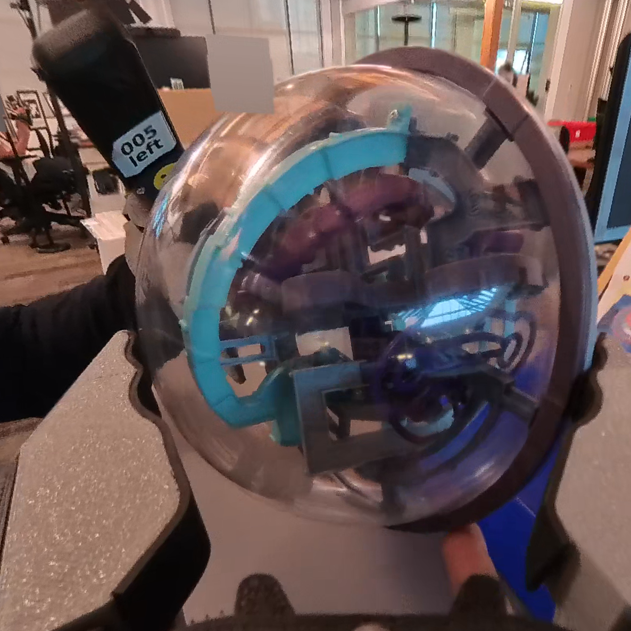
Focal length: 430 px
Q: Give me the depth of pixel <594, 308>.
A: Its depth is about 98 millimetres.
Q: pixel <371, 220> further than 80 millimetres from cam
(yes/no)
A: Yes
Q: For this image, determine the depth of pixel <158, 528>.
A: Somewhere near 68 millimetres.
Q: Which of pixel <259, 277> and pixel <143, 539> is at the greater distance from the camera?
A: That's pixel <259, 277>.
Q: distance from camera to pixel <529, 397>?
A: Depth: 102 millimetres.
